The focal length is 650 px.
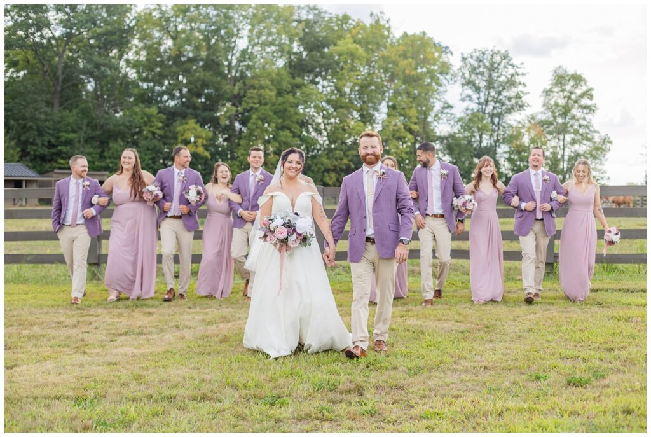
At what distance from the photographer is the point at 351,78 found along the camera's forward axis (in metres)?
41.8

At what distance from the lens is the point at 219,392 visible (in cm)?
526

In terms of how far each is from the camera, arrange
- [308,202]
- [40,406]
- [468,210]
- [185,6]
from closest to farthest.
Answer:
1. [40,406]
2. [308,202]
3. [468,210]
4. [185,6]

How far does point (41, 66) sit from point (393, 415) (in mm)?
45298

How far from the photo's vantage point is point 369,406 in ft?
15.8

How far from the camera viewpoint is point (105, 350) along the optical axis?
22.6 ft

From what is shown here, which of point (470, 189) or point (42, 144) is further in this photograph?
point (42, 144)

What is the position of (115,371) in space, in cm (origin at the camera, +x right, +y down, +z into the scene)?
(-192, 140, 598)

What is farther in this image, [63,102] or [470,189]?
[63,102]

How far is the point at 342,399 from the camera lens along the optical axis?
16.5ft

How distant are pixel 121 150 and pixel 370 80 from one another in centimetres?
1682

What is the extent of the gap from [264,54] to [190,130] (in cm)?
709

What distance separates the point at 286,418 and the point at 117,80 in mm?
43227

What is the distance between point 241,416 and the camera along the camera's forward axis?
15.3 ft

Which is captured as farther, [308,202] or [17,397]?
[308,202]

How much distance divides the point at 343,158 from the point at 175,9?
14163 mm

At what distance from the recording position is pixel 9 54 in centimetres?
4162

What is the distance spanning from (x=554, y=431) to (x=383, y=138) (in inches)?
1522

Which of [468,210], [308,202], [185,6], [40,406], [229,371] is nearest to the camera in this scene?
[40,406]

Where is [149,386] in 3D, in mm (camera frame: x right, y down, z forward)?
(-1470, 1399, 5449)

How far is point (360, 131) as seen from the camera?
40.9m

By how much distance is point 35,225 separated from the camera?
23.8 meters

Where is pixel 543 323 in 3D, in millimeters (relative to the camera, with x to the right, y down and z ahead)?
(2640, 1268, 7902)
